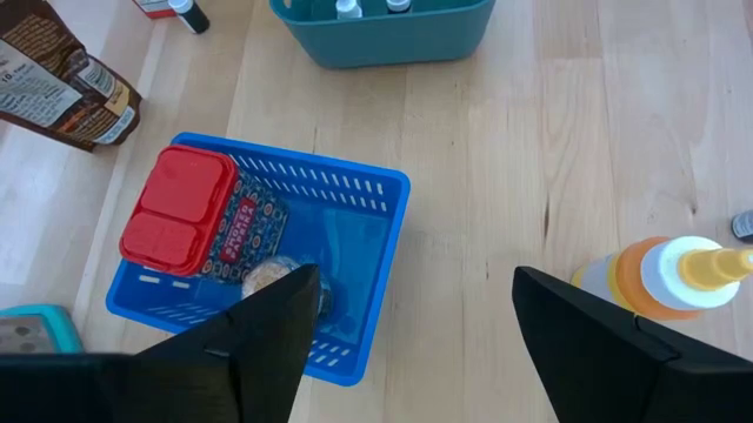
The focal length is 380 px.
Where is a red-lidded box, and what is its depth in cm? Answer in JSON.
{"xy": [205, 225], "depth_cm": 19.0}
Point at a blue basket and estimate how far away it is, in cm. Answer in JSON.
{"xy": [344, 195], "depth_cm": 24.6}
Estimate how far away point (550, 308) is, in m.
0.086
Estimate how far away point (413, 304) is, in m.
0.244
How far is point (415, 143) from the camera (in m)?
0.274
